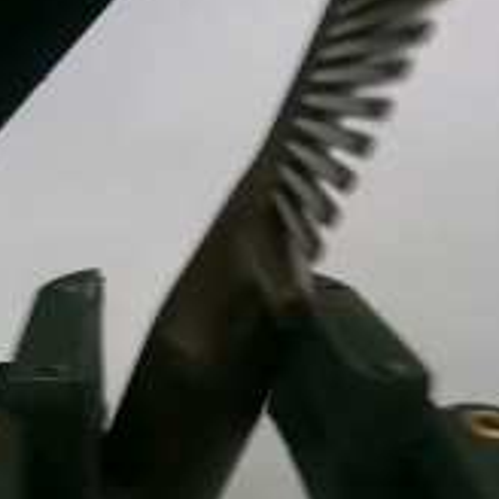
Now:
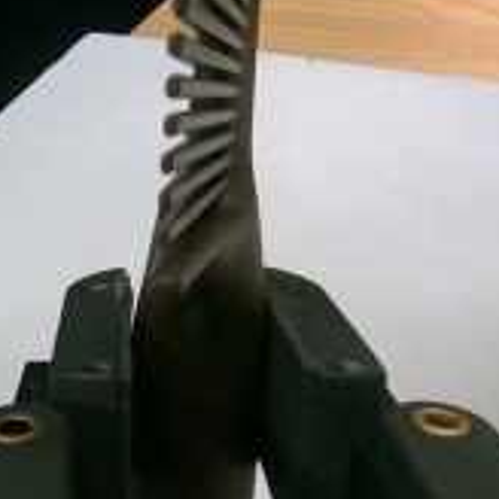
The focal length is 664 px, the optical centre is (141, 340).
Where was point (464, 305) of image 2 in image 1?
out of view
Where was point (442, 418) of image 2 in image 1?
on the gripper
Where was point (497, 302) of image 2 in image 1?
out of view
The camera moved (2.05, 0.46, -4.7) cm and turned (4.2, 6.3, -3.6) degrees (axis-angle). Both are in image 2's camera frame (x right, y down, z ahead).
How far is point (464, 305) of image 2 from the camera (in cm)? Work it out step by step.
Same point in image 1: out of view, so can't triangulate
Estimated depth: about 24.0 cm
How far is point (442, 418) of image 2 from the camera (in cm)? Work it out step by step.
Same point in image 1: it moves with the camera, so can't triangulate
Estimated depth: about 7.7 cm
